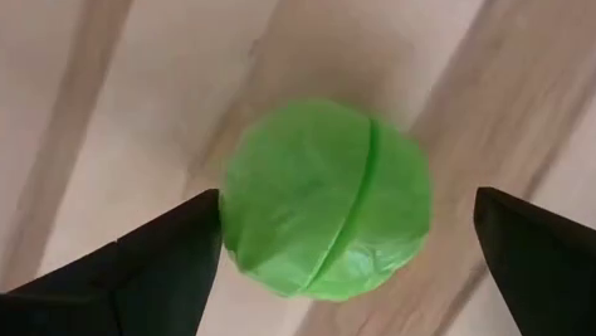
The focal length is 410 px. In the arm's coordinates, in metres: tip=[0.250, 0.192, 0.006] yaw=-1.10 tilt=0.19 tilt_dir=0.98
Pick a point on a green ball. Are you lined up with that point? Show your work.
Green ball: pixel (327, 198)
Spot straight below the gripper: (355, 203)
Error right in the image ≈ -0.006 m
Error up in the image ≈ 0.008 m
Image right, in the arm's axes = (cos(yaw), sin(yaw)) = (cos(-1.10), sin(-1.10)) = (0.454, -0.891)
Image up, in the arm's axes = (-sin(yaw), cos(yaw)) = (0.891, 0.454)
Move = error right × image right + error up × image up = -0.006 × (0.454, -0.891) + 0.008 × (0.891, 0.454) = (0.004, 0.009) m
New position = tip + move = (0.250, 0.192) + (0.004, 0.009) = (0.254, 0.201) m
Length of the move = √(0.004² + 0.009²) = 0.010 m
Lined up (within 0.02 m)? 0.010 < 0.02, so yes
